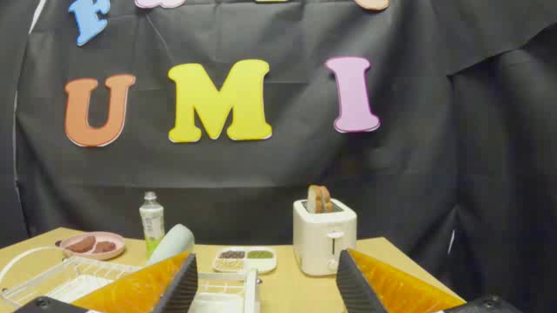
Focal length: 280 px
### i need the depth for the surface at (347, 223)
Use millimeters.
Looks like 570 mm.

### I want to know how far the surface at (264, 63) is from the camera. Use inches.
About 32.3 in.

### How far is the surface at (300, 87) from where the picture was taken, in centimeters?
82.8 cm from the camera.

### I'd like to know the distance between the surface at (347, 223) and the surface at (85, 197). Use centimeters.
About 81.8 cm.

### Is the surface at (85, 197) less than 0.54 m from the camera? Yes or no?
No.

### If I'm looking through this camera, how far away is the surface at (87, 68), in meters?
It's roughly 0.767 m from the lens.

